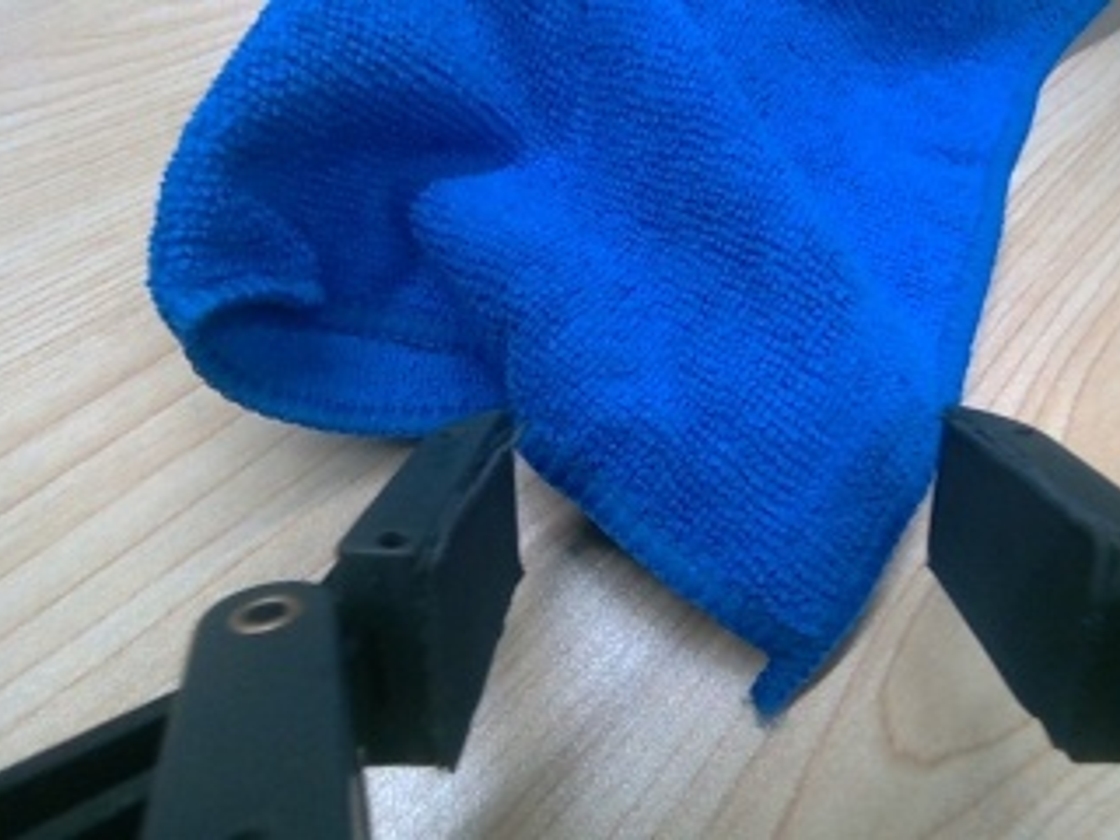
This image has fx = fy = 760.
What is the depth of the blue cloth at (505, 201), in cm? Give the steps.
Physical span ~ 10.6 cm
Endpoints: (209, 94), (963, 367)
Span in pixels = sqrt((963 - 209)**2 + (367 - 94)**2) = 802 px
Depth = focal length * physical span / span in pixels = 760 * 10.6 / 802 = 10.0 cm
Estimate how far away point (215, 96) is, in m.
0.09
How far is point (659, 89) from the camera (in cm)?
10.4
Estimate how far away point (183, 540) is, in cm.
12.0
